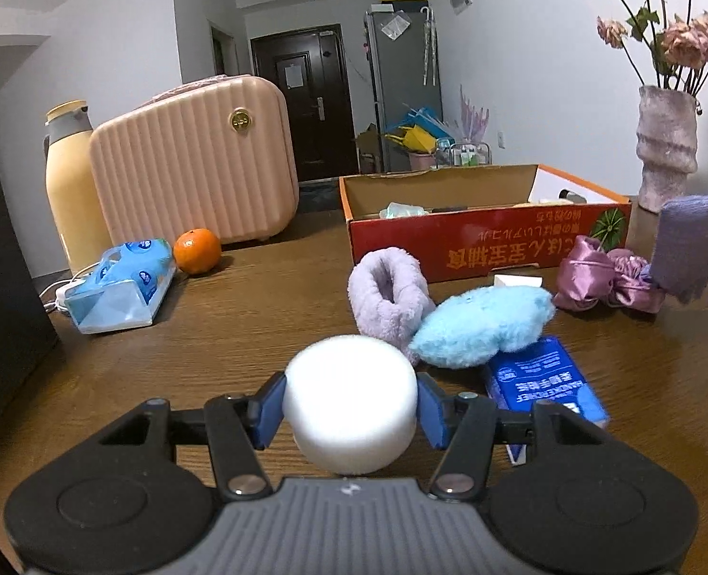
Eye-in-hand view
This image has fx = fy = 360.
Q: Now find how far the wooden table at (240, 304) is from the blue handkerchief pack at (545, 385).
A: 28.3 centimetres
Q: The open red cardboard box at (488, 242) is how far from the camera?
A: 31.7 centimetres
Q: How far does the camera sit from the blue tissue pack at (121, 285)?
A: 30.1 centimetres
Q: Is the pink suitcase at (192, 161) set back farther from the camera than the point at (90, 333)?
A: yes
